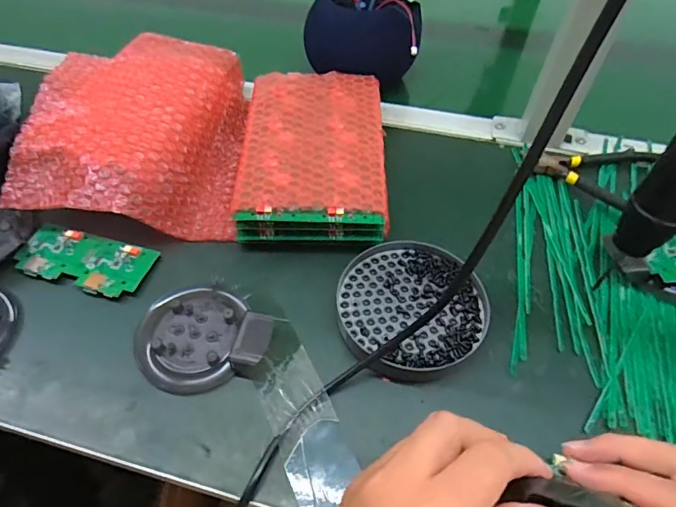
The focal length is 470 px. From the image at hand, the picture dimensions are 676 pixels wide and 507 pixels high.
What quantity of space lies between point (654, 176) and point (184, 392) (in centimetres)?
32.5

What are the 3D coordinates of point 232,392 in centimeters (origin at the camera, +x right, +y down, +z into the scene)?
(-7.7, 10.0, 33.2)

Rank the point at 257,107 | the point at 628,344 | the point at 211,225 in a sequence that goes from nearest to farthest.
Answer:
the point at 628,344 < the point at 211,225 < the point at 257,107

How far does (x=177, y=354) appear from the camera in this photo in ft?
1.126

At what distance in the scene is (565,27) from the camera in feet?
1.429

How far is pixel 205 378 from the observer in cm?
33.4

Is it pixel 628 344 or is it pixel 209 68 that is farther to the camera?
pixel 209 68

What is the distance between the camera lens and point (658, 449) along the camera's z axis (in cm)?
25.9

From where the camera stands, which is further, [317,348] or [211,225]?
[211,225]

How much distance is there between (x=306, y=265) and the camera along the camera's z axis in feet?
1.346

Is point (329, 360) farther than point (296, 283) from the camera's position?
No

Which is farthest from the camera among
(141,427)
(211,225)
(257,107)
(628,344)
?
(257,107)

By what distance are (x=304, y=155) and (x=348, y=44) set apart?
22.0cm

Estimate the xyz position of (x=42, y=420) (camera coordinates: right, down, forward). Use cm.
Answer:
(-20.5, 11.5, 31.3)

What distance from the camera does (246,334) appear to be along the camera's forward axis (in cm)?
34.2

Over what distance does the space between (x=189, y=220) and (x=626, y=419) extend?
37.5cm

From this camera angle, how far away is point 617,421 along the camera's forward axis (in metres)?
0.330

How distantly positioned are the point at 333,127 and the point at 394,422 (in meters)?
0.271

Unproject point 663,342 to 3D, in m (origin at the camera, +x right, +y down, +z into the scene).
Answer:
(0.245, 0.067, 0.366)

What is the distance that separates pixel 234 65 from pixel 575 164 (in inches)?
14.71

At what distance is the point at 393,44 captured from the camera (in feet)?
1.865

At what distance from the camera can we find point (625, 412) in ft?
1.096

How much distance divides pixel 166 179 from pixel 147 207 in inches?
1.32
